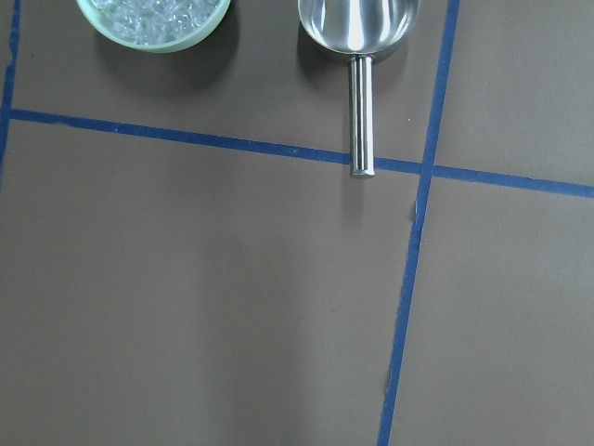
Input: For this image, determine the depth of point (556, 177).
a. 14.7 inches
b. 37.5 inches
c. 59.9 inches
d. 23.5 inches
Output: a
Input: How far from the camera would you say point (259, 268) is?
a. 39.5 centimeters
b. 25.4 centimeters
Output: a
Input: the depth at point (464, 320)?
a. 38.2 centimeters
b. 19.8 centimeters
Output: a
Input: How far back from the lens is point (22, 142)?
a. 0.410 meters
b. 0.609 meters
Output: a
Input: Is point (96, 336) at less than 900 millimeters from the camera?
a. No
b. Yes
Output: b
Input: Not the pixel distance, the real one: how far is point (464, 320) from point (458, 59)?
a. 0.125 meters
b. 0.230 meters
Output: b
